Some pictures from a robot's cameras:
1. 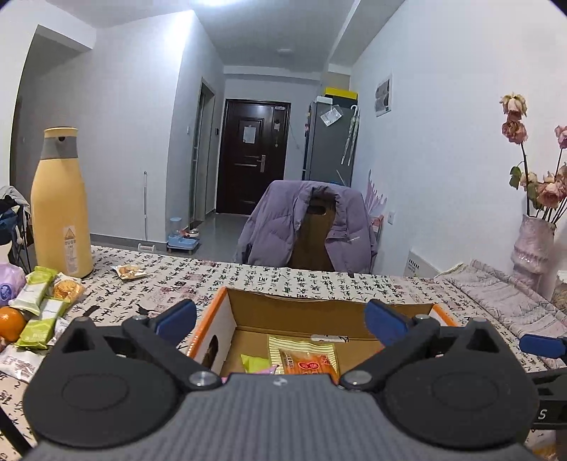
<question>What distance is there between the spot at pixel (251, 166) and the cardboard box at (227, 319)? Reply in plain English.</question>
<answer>It's about 4.52 metres.</answer>
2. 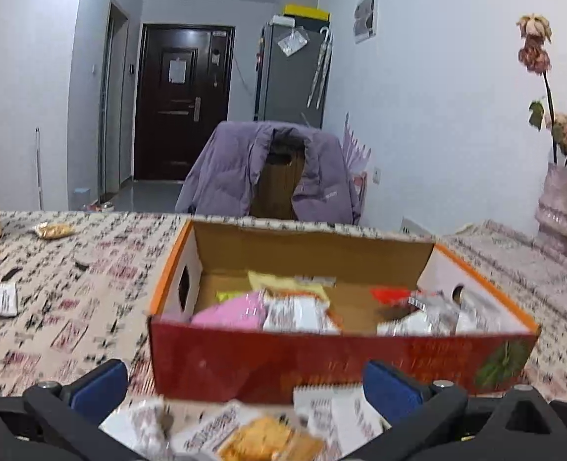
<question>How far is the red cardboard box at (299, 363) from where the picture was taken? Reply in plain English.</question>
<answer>The camera is 0.24 metres from the red cardboard box at (299, 363).</answer>
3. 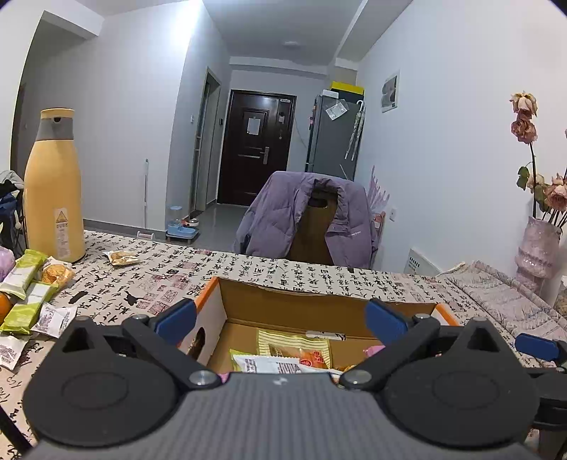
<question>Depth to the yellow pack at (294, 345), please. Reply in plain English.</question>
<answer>Approximately 0.30 metres.</answer>
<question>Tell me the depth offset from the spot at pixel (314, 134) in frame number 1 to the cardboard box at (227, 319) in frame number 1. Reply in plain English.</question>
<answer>Around -2.54 metres, I think.</answer>
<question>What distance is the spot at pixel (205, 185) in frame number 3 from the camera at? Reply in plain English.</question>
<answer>3.88 metres or so.</answer>
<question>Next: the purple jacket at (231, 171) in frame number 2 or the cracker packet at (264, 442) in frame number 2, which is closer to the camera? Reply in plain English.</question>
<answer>The cracker packet is nearer.</answer>
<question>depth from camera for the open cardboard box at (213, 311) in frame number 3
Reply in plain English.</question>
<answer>Its depth is about 0.31 metres.</answer>
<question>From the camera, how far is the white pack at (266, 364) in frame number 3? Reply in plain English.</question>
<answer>Its depth is about 0.20 metres.</answer>
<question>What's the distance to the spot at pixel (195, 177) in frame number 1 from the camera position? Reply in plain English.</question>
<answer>Maybe 3.60 metres.</answer>
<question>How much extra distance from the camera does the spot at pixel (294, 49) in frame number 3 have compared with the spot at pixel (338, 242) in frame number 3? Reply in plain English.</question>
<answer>2.17 metres farther.</answer>
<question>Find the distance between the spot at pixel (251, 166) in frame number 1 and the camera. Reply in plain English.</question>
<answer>Somewhere near 4.63 metres.</answer>
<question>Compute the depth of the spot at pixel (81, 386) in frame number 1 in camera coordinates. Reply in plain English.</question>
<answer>The spot at pixel (81, 386) in frame number 1 sits about 0.04 metres away.</answer>
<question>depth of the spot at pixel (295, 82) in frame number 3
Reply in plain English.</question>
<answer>Roughly 4.10 metres from the viewpoint.</answer>
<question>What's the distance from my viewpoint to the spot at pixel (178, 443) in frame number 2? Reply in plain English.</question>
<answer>The camera is 0.19 metres from the spot at pixel (178, 443) in frame number 2.</answer>
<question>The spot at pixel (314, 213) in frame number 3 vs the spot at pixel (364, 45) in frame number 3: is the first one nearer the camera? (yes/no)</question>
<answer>yes</answer>
